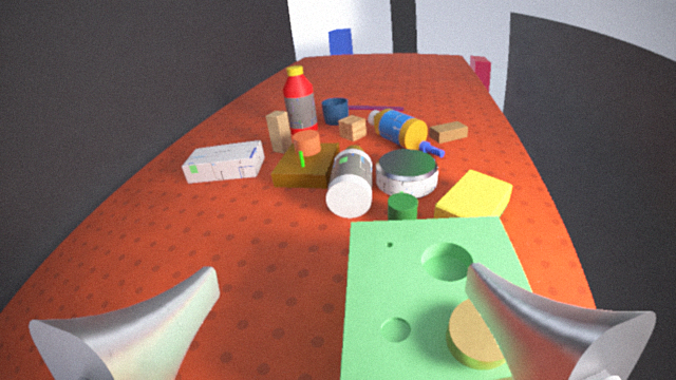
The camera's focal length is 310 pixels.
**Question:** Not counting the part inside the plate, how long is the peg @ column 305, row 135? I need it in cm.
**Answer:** 2.7

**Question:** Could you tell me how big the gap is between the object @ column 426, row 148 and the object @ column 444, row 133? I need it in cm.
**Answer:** 3.3

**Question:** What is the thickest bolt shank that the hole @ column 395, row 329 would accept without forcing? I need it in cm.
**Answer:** 1.8

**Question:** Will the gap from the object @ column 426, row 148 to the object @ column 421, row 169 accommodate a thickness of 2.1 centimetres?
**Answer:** Yes.

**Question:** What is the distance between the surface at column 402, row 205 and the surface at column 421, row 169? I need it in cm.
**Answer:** 7.5

